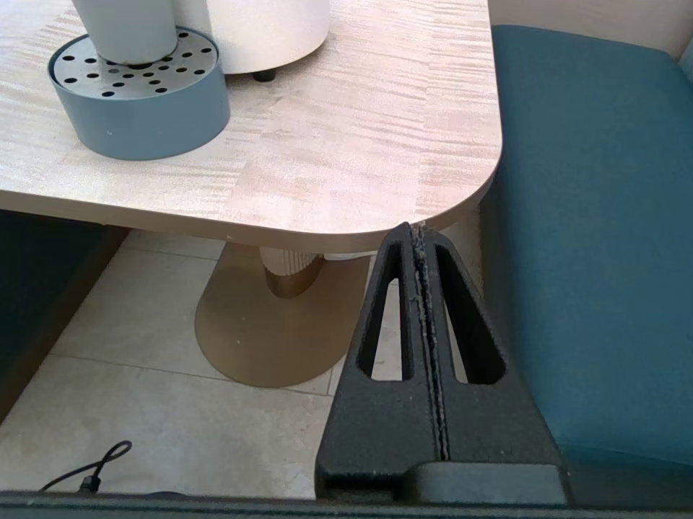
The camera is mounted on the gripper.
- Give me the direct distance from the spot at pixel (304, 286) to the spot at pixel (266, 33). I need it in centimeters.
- 78.8 cm
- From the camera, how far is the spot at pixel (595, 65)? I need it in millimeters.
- 1132 mm
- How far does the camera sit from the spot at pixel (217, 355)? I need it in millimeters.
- 1051 mm
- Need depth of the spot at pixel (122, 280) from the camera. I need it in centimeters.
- 121.2 cm
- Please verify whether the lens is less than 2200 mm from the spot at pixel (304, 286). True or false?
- True
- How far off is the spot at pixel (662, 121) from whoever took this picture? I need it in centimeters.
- 97.4 cm
